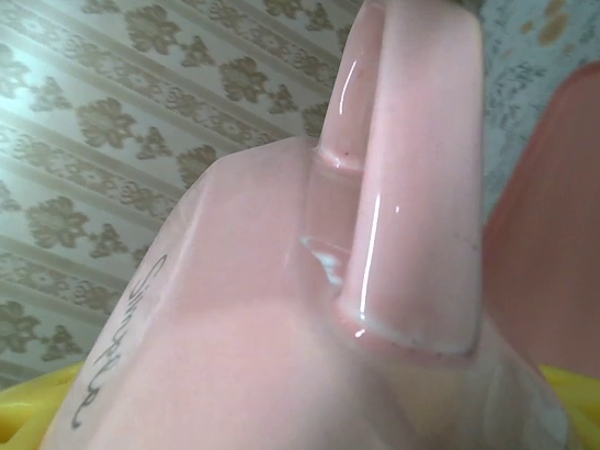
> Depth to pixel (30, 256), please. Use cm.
~52.8 centimetres.
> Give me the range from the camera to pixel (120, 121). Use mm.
~558 millimetres.
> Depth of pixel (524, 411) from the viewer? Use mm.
~52 millimetres.
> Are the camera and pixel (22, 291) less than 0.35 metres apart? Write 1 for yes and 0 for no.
0
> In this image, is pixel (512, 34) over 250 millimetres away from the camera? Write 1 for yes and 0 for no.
1
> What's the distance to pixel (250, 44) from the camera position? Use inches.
~24.1 inches.
